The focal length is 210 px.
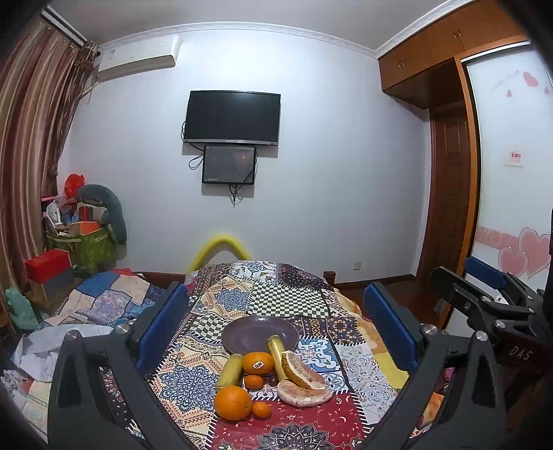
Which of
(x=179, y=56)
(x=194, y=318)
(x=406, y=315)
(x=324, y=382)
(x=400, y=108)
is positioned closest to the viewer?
(x=406, y=315)

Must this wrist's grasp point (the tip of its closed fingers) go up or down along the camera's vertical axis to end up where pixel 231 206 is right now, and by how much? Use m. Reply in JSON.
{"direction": "up", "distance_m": 0.164}

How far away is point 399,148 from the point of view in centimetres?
182.1

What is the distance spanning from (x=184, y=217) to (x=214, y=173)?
1.414 feet

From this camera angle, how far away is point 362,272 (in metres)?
1.996

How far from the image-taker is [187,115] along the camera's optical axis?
137.5cm

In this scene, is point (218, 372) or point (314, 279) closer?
point (218, 372)

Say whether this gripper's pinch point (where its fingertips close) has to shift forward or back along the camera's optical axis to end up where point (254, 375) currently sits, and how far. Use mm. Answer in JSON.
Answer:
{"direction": "forward", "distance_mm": 202}

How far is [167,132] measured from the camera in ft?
4.708

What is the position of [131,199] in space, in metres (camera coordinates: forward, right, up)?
(1.460, -1.215, 0.200)

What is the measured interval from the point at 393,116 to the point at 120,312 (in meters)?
2.638

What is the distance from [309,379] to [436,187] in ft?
7.614

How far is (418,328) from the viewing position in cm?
6.8

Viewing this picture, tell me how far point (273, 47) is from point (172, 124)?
1132mm

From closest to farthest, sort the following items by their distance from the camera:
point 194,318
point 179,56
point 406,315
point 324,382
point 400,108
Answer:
point 406,315 < point 324,382 < point 194,318 < point 179,56 < point 400,108

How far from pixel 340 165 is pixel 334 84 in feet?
2.565

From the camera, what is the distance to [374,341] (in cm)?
48.6

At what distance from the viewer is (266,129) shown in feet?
4.953

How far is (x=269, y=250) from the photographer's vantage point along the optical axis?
1767 mm

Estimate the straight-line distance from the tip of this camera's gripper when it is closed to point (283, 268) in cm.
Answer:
82.0

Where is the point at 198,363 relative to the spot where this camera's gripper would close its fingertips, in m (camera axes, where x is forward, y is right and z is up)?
(0.233, -0.170, -0.267)

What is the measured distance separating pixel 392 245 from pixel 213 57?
99.13 inches

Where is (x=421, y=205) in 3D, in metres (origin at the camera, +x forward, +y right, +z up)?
(1.991, 1.621, 0.201)

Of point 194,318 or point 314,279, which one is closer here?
point 194,318

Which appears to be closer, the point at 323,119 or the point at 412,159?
the point at 323,119

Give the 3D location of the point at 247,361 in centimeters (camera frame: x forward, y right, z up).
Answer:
(34.3, -5.7, -26.4)

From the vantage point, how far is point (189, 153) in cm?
150.6
